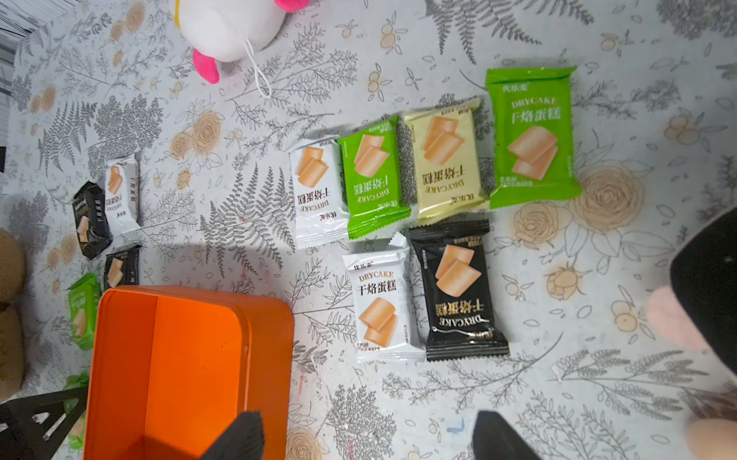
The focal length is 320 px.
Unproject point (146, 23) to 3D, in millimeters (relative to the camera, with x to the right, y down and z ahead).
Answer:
(-282, -244, 419)

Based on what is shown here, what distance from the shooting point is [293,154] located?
0.911 ft

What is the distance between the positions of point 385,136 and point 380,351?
0.151 meters

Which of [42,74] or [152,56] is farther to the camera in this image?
[42,74]

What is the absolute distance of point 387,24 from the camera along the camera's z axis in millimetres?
277

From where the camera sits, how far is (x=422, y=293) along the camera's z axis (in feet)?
0.785

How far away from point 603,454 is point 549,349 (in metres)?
0.061

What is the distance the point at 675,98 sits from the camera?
0.634ft

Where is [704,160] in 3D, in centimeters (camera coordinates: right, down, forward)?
(19.0, -3.6, 18.4)

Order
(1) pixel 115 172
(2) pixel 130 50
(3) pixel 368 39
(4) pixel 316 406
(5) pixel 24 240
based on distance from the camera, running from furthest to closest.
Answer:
(5) pixel 24 240 > (2) pixel 130 50 > (1) pixel 115 172 > (3) pixel 368 39 > (4) pixel 316 406

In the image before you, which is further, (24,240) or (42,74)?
(42,74)

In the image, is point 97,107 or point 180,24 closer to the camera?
point 180,24

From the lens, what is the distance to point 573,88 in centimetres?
21.5

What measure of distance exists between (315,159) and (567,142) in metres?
0.180

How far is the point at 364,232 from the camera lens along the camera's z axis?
25.0cm

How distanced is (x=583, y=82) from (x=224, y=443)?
26.1cm

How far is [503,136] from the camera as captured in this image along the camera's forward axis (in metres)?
0.209

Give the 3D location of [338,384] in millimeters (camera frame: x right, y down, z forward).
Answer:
(-24, 118, 257)

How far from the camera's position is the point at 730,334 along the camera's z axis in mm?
124

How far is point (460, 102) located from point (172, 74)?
34.2cm

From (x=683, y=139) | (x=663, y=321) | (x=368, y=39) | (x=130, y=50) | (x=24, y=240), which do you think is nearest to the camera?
(x=663, y=321)

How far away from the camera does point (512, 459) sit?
0.232 feet

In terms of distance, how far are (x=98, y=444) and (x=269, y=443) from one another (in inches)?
7.42
